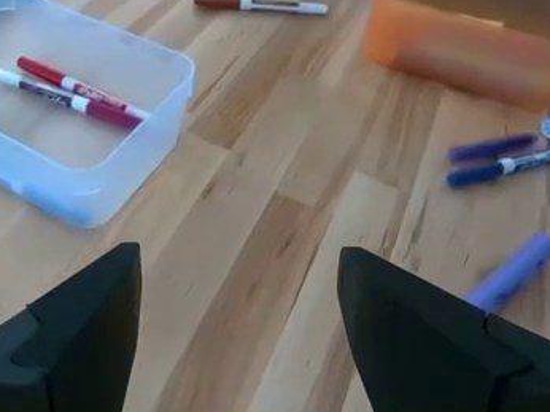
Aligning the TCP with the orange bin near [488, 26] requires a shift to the right.
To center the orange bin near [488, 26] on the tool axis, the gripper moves 0.22 m right and 0.03 m up.
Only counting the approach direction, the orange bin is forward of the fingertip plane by 0.34 m.
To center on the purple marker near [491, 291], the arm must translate right.
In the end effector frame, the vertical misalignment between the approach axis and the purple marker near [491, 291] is 0.11 m down.
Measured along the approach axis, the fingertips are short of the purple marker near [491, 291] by 0.17 m.
